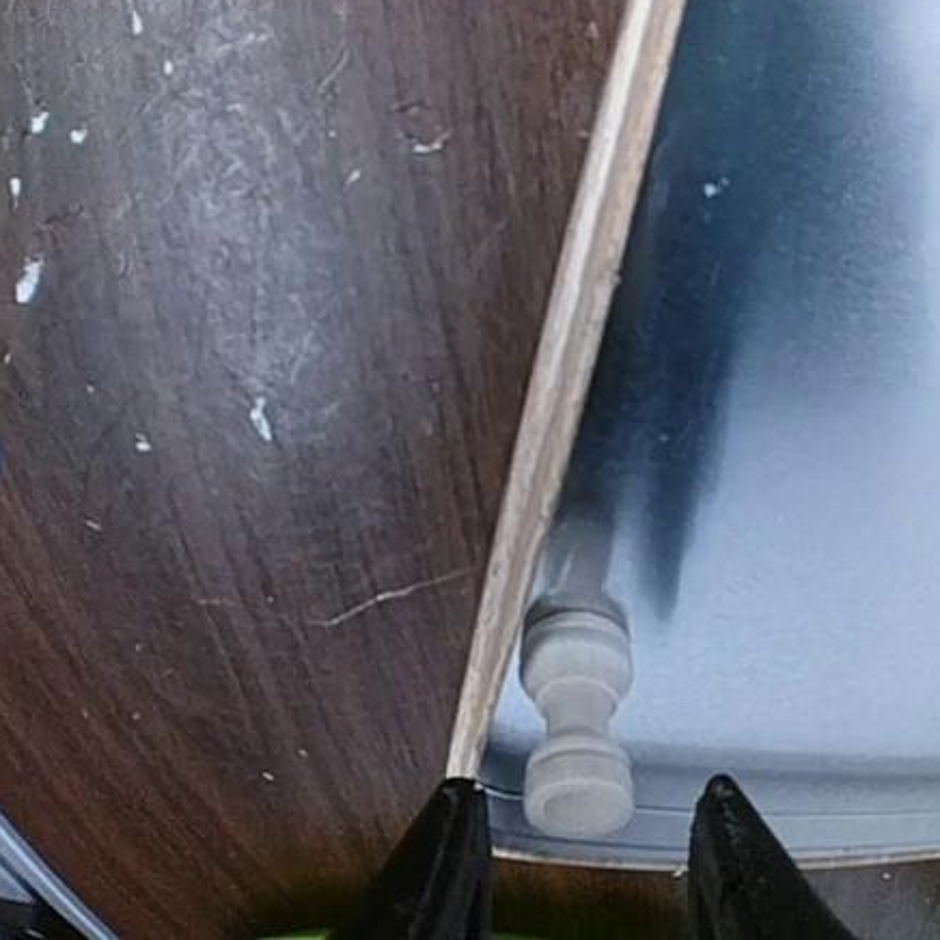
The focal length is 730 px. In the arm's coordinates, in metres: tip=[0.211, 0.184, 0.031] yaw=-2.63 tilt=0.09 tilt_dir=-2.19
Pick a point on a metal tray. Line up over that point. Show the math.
Metal tray: pixel (915, 453)
Spot straight below the gripper: (589, 809)
Error right in the image ≈ 0.052 m
Error up in the image ≈ 0.041 m
Image right, in the arm's axes = (cos(yaw), sin(yaw)) = (cos(-2.63), sin(-2.63)) = (-0.872, -0.490)
Image up, in the arm's axes = (-sin(yaw), cos(yaw)) = (0.490, -0.872)
Move = error right * image right + error up * image up = 0.052 * (-0.872, -0.490) + 0.041 * (0.490, -0.872) = (-0.025, -0.061) m
New position = tip + move = (0.211, 0.184) + (-0.025, -0.061) = (0.186, 0.123) m
Distance to move = sqrt((-0.025)^2 + (-0.061)^2) = 0.066 m
Lined up already (within 0.02 m)? 0.066 >= 0.02, so no
